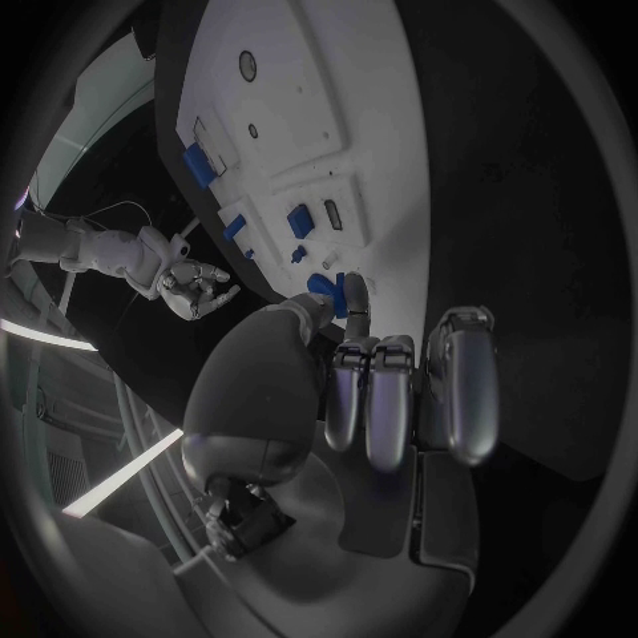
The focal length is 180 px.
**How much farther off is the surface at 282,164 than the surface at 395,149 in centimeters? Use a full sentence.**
Compared with the surface at 395,149, the surface at 282,164 is farther from the lens by 5.1 cm.

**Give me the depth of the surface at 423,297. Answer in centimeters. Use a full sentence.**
The range from the camera to the surface at 423,297 is 14.3 cm.

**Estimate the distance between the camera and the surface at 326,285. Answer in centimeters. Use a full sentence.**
The surface at 326,285 lies at roughly 22.4 cm from the camera.

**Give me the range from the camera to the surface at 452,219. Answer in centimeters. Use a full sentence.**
The camera's distance to the surface at 452,219 comes out to 9.1 cm.

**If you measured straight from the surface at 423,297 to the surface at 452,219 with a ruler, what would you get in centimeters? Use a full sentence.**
The vector from the surface at 423,297 to the surface at 452,219 has a length of 6.3 cm.

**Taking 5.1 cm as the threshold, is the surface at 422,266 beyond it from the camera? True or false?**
True

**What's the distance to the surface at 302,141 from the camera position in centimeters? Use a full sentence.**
The surface at 302,141 is at a depth of 10.4 cm.

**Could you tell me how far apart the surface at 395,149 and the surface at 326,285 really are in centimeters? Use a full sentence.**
The surface at 395,149 and the surface at 326,285 are 15.4 cm apart.

